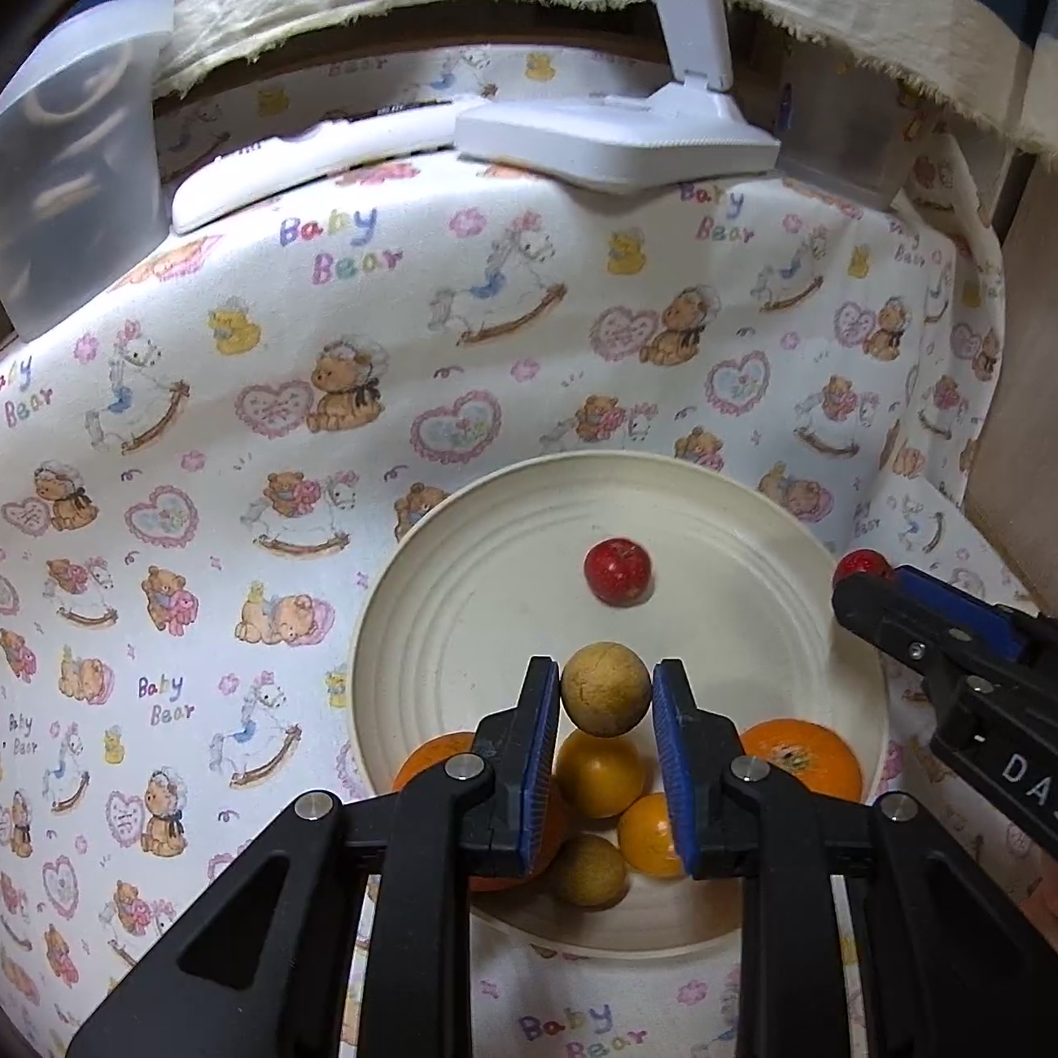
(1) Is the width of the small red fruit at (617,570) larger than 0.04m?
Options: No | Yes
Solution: No
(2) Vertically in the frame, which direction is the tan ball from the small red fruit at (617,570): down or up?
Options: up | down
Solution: down
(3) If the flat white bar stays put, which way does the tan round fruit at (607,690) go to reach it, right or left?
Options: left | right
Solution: left
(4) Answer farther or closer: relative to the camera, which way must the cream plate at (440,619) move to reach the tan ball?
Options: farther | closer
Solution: closer
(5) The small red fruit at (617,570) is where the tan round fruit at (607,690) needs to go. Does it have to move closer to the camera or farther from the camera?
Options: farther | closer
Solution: farther
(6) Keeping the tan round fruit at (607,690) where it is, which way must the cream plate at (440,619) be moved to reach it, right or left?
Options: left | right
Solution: right
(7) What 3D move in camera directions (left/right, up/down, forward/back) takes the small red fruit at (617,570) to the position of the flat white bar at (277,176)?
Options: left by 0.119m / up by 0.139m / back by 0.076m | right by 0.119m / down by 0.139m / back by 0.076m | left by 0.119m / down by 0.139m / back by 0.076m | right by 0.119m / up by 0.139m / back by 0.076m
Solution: left by 0.119m / up by 0.139m / back by 0.076m
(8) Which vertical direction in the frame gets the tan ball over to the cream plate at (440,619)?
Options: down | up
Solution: up
